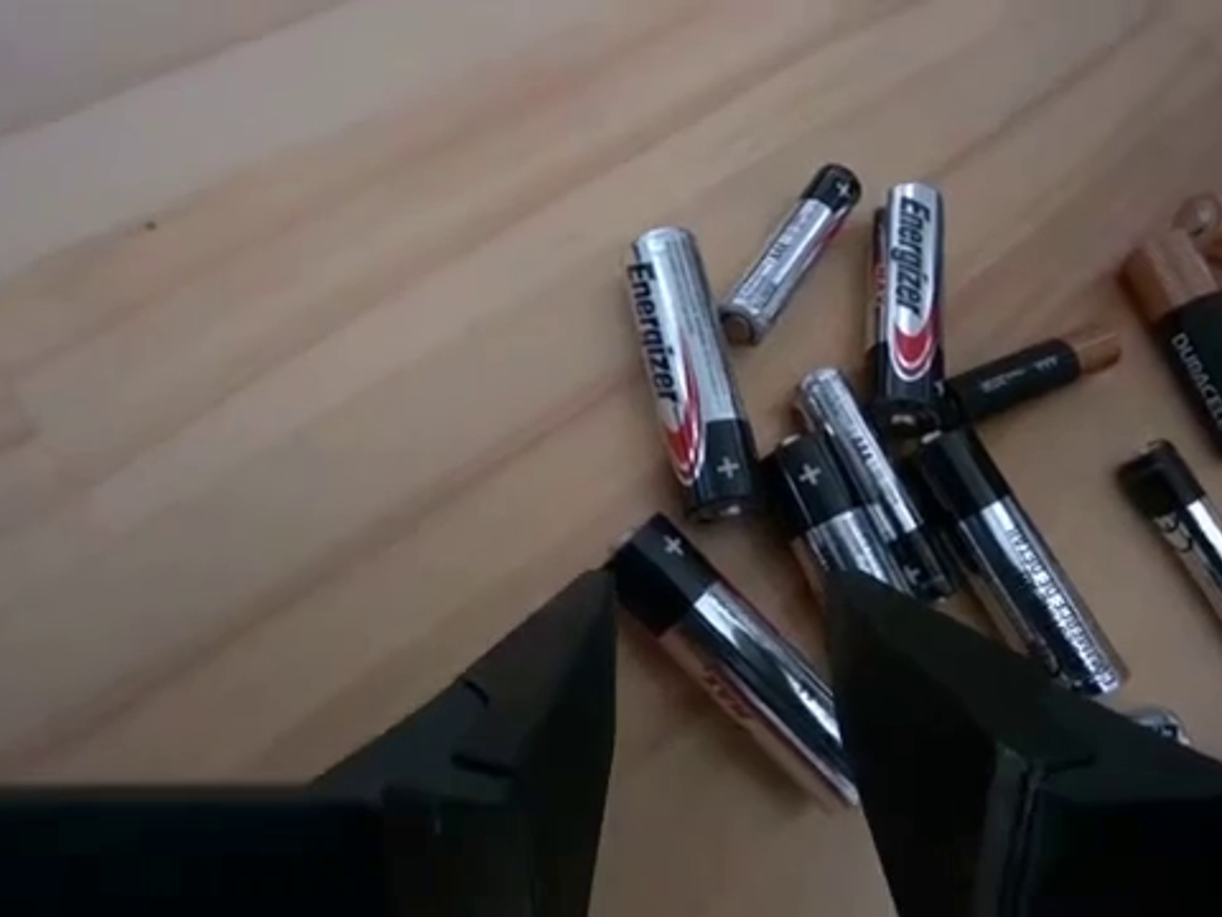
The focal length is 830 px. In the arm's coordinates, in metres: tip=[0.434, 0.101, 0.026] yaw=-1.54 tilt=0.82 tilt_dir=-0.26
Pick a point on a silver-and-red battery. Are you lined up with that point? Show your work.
Silver-and-red battery: pixel (910, 225)
Where the gripper would land, going straight down: (688, 625)
Error right in the image ≈ 0.044 m
Error up in the image ≈ 0.078 m
Image right, in the arm's axes = (cos(yaw), sin(yaw)) = (cos(-1.54), sin(-1.54)) = (0.031, -1.000)
Image up, in the arm's axes = (-sin(yaw), cos(yaw)) = (1.000, 0.031)
Move = error right * image right + error up * image up = 0.044 * (0.031, -1.000) + 0.078 * (1.000, 0.031) = (0.079, -0.042) m
Goal = tip + move = (0.434, 0.101) + (0.079, -0.042) = (0.513, 0.059) m
Length of the move = sqrt(0.079^2 + (-0.042)^2) = 0.089 m
Lined up (within 0.02 m)? 0.089 >= 0.02, so no
